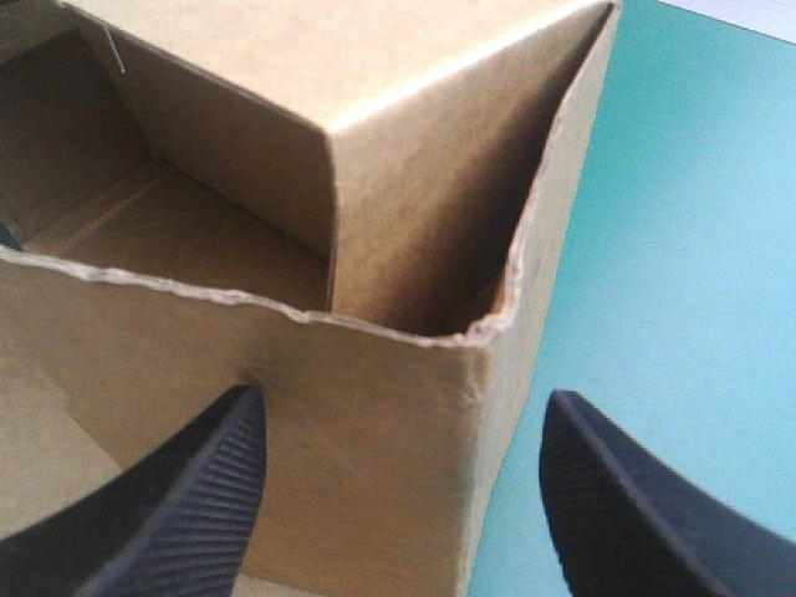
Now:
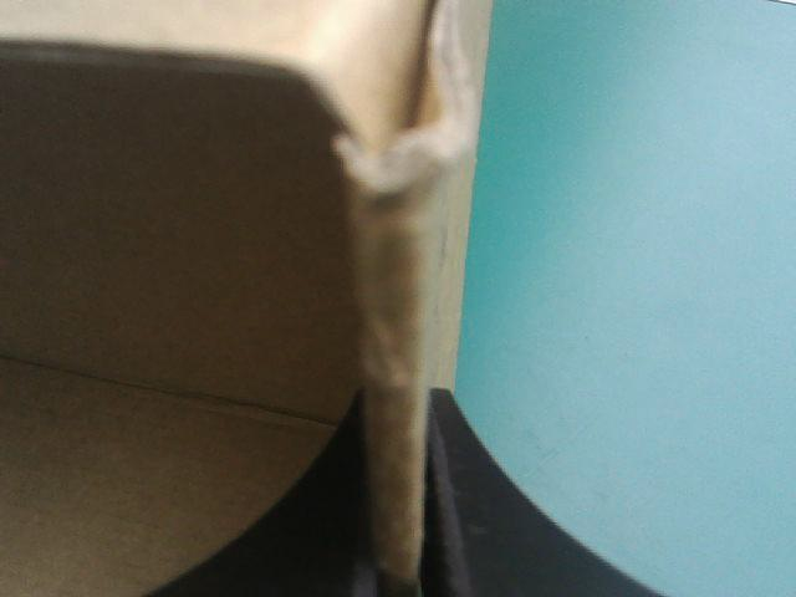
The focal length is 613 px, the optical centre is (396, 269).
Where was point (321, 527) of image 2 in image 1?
on the gripper
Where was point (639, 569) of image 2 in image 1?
hidden
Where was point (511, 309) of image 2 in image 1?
[589, 282]
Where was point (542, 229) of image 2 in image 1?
[625, 225]
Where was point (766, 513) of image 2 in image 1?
[772, 466]
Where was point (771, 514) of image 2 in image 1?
[776, 468]
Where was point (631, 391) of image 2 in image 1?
[678, 360]
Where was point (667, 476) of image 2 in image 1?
[696, 427]
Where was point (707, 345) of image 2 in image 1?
[748, 337]
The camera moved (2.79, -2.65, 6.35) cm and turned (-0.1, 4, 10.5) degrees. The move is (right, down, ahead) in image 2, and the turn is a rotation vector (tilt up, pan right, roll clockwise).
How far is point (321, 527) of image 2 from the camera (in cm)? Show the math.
Match in image 1: it moves with the camera, so can't triangulate
Estimated depth ≈ 7.2 cm
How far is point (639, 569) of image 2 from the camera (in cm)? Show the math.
Match in image 1: hidden, so can't triangulate
Estimated depth ≈ 19.7 cm
